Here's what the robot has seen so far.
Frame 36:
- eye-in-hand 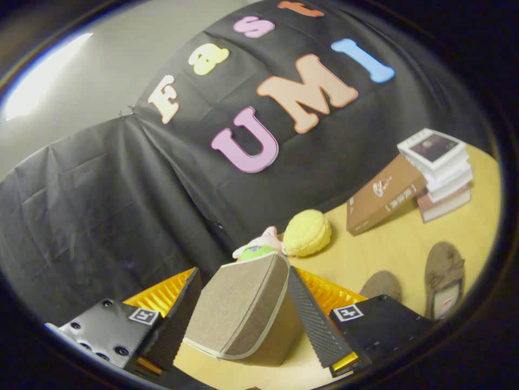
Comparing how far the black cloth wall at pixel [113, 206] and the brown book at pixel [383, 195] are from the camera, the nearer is the brown book.
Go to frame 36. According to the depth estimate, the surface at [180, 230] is 89 centimetres from the camera.
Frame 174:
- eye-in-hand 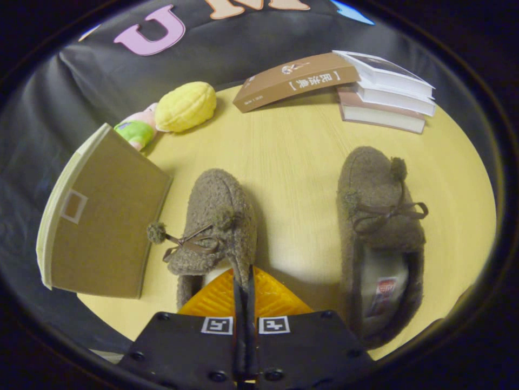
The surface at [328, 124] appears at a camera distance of 28 centimetres.
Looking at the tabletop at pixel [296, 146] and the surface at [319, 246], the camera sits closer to the surface at [319, 246].
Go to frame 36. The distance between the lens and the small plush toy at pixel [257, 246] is 58 centimetres.
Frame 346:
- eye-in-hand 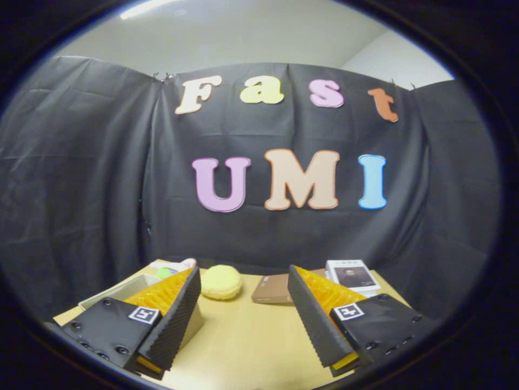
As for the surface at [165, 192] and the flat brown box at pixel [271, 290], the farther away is the surface at [165, 192].
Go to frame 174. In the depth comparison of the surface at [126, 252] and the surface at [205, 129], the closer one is the surface at [126, 252].
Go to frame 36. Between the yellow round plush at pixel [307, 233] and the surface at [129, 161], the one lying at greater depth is the surface at [129, 161].
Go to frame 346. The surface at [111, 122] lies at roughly 66 centimetres from the camera.
